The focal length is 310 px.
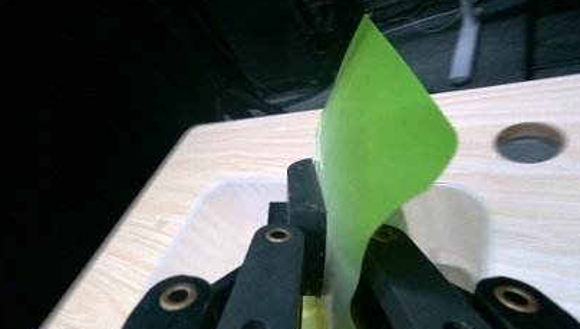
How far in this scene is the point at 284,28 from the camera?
1446 millimetres

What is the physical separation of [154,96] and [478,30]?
1.433 m

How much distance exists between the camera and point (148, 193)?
547 mm

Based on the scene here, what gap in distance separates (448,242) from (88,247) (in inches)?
46.99

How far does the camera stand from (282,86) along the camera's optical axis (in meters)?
1.666

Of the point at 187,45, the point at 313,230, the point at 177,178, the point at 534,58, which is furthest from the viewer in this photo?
the point at 187,45

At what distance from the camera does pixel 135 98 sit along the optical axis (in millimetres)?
1253

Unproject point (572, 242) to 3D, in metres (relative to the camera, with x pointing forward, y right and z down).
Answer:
(0.217, 0.195, 0.054)

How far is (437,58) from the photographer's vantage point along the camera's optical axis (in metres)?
1.398

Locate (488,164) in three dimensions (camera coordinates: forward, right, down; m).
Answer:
(0.284, 0.180, 0.000)

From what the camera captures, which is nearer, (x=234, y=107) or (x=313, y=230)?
(x=313, y=230)

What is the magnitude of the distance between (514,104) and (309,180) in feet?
1.034

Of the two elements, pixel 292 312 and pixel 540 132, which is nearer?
pixel 292 312

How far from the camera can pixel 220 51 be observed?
1501mm

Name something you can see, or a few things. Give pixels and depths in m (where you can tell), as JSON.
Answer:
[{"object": "bright green pouch", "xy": [372, 145]}, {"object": "container", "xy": [211, 206], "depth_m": 0.298}]

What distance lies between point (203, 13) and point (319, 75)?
2.037 feet

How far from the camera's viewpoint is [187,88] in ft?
4.836

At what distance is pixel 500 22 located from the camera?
1350mm
